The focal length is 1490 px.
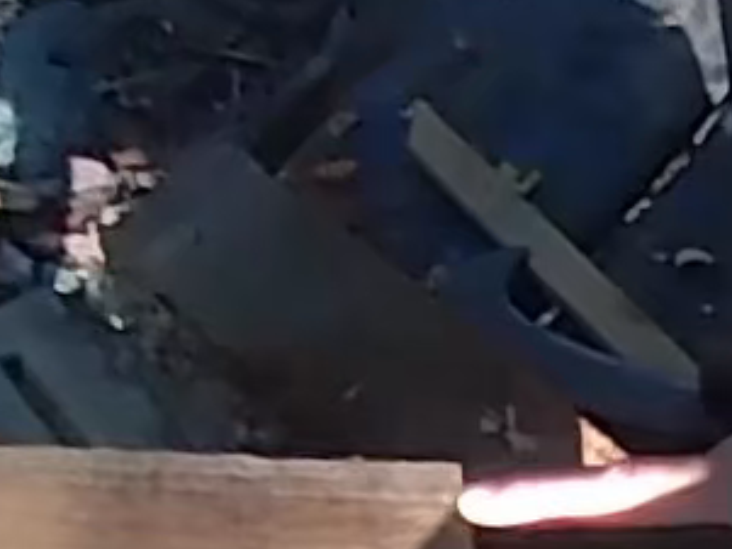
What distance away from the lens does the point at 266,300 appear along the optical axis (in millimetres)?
632

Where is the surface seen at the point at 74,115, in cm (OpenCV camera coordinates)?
(-32.2, -17.7, 171.9)

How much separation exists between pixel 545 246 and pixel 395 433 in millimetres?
257

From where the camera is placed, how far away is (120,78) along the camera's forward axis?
68.41 inches

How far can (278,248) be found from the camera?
652 millimetres

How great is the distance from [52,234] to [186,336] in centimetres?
102.8

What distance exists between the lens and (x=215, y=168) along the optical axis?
67.7cm

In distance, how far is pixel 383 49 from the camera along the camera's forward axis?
1.001m

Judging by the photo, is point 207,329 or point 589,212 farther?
point 589,212

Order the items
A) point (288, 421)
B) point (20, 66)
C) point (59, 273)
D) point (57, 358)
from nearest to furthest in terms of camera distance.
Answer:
point (57, 358) < point (288, 421) < point (59, 273) < point (20, 66)

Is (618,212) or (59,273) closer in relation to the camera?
(618,212)

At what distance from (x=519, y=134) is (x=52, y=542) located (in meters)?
0.487

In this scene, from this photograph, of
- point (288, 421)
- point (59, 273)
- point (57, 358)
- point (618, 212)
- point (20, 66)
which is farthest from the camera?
point (20, 66)

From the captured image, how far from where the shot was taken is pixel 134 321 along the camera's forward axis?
2.083 ft

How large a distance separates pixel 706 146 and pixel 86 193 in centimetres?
92.3

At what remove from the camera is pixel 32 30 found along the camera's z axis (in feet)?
5.919

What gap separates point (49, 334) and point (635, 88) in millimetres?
457

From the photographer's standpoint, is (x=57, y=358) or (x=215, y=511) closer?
(x=215, y=511)

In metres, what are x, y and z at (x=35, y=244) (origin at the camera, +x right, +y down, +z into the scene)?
(-0.343, -0.031, 1.611)

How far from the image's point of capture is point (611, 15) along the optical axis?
93.3 centimetres

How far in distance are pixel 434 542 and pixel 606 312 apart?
0.380 m

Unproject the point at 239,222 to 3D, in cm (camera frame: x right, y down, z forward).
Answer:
(-5.4, -2.2, 65.7)

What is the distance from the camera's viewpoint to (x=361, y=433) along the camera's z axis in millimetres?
587
